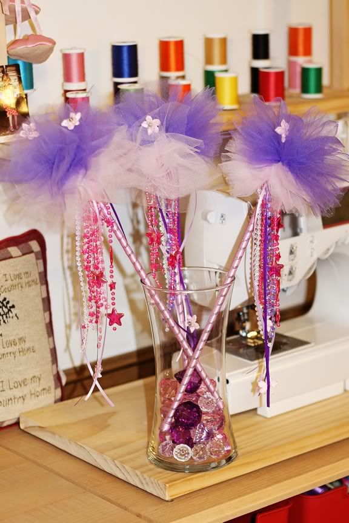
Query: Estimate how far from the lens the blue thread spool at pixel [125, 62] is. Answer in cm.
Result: About 173.3 cm.
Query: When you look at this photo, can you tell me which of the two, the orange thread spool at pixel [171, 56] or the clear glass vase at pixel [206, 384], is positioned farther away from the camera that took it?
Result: The orange thread spool, I'd say.
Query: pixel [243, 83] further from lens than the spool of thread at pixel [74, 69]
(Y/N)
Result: Y
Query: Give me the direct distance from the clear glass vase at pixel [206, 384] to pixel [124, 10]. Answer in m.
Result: 0.556 m or so.
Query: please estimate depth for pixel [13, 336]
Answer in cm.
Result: I'd estimate 168.4 cm.
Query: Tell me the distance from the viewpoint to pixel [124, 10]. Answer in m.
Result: About 1.815 m from the camera.
